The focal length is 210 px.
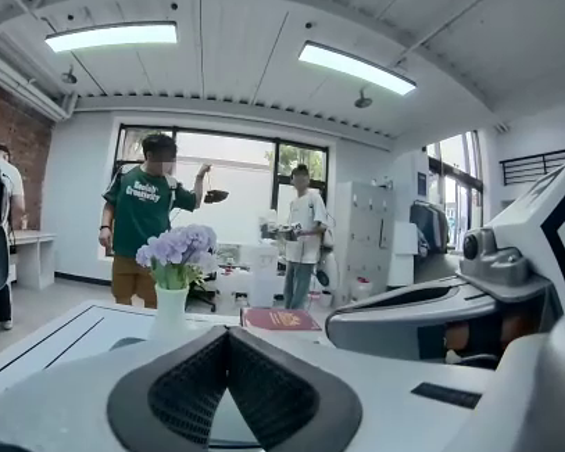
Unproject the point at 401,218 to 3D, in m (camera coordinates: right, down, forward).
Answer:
(2.029, -0.125, 3.516)

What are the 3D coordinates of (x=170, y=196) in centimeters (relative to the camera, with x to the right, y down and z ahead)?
(-74.9, -20.7, 126.6)

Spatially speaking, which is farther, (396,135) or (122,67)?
(396,135)

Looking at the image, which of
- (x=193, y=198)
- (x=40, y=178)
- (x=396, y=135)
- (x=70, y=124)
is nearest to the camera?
(x=193, y=198)

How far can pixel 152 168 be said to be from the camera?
1.149 m

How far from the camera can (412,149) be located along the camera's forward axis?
334.6 centimetres

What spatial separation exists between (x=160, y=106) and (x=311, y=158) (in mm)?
2488

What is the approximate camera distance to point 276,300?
303.7 centimetres

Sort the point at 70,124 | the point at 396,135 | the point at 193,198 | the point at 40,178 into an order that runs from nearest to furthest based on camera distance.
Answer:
the point at 193,198 → the point at 40,178 → the point at 70,124 → the point at 396,135

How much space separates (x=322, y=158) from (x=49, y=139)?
4402 mm

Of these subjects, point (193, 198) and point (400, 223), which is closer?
point (193, 198)

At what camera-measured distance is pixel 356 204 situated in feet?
9.802

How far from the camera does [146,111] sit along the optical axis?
2.337m

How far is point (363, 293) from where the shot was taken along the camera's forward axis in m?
2.867

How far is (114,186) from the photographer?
1.091 metres

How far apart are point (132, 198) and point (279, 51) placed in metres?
1.985

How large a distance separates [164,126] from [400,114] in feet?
11.550

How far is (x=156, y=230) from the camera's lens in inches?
46.91

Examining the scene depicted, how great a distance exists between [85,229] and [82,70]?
215.2 centimetres

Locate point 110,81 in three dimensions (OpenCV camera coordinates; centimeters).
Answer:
(-206.6, -192.1, 175.6)

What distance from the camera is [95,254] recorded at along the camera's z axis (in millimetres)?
2133

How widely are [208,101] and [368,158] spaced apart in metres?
2.771
